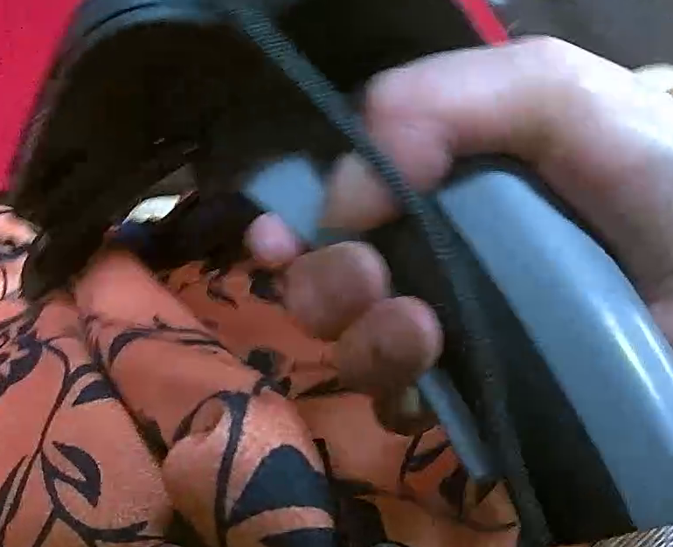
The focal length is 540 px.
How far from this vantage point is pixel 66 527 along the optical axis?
8.8cm

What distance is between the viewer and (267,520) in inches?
3.03

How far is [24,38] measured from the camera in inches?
17.48

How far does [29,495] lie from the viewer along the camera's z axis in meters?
0.09
